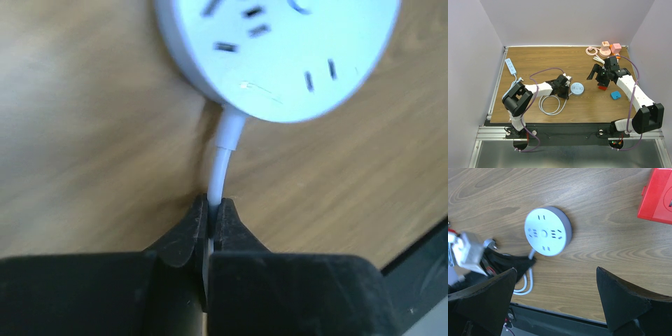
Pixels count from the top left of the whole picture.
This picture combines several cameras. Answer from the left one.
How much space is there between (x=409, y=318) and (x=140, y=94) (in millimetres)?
370

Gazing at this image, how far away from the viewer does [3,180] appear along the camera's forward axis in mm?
110

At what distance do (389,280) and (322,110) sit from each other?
0.727 ft

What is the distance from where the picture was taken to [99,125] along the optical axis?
0.382ft

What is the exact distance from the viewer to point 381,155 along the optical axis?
0.194m

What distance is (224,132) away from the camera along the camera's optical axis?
121 mm

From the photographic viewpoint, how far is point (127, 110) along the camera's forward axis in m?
0.119

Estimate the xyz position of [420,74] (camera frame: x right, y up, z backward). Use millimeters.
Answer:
(130, 65, -180)

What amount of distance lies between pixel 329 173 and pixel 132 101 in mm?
130

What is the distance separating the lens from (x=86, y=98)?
111mm

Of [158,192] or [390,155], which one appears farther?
[390,155]

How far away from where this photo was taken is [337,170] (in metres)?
0.182

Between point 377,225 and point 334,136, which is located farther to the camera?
point 377,225

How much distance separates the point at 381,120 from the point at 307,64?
0.335 feet

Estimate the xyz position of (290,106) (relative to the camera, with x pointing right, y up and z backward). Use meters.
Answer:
(0.027, 0.027, -0.112)

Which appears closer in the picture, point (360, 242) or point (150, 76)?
point (150, 76)

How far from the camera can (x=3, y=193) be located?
0.367ft
